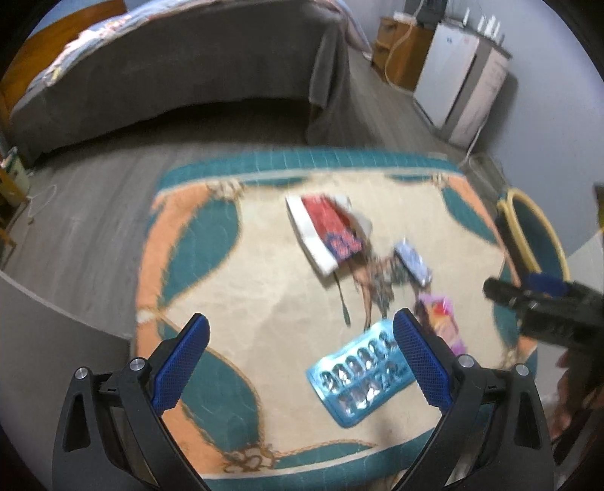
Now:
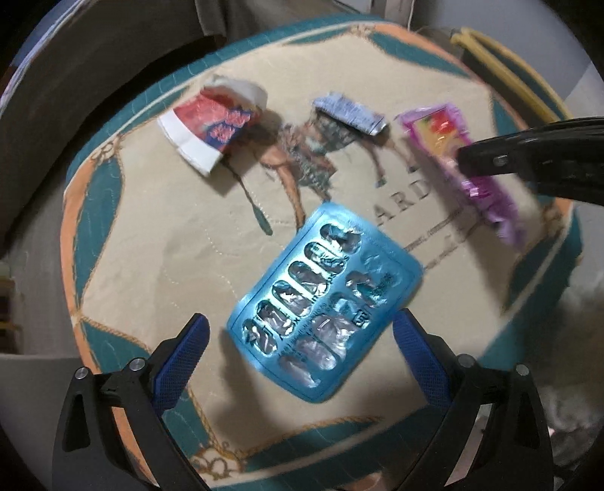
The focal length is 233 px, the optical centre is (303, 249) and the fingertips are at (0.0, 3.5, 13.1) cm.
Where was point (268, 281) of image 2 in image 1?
[344, 353]
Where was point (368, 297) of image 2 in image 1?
[392, 376]
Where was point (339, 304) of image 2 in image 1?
[377, 375]
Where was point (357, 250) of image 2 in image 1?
[394, 350]
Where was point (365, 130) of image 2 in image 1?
[419, 279]
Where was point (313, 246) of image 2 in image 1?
[374, 342]
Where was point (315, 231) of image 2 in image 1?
[376, 334]
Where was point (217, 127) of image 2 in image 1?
[336, 239]
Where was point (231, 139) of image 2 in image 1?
[346, 257]
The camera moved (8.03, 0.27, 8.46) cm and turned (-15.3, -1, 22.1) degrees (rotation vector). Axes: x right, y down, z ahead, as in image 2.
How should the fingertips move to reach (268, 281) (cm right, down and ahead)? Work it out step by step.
Match in image 1: (344, 353)
Lens distortion: too large to triangulate
Estimated depth ≈ 12.1 cm
Right of the camera = (x − centre x) × depth / focal length = (268 − 303) × 12.1 / 233 = -1.8 cm
Down from the camera = (y − centre y) × depth / focal length = (281 − 249) × 12.1 / 233 = 1.7 cm
Offset = (right, down, depth) − fingertips = (-1.8, 1.7, 12.1) − (0.0, 3.5, 13.1) = (-1.8, -1.8, -1.0) cm
Between the fingers? no
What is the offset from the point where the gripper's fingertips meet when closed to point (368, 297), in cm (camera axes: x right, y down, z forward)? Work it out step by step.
Match in image 1: (392, 376)
Lens distortion: too large to triangulate
Estimated depth ≈ 11.1 cm
Right of the camera ≈ 3.2 cm
Down from the camera ≈ 2.4 cm
Offset = (right, down, depth) − fingertips = (3.2, 2.4, 11.1) − (0.0, 3.5, 13.1) = (3.2, -1.1, -2.0) cm
Between the fingers? maybe
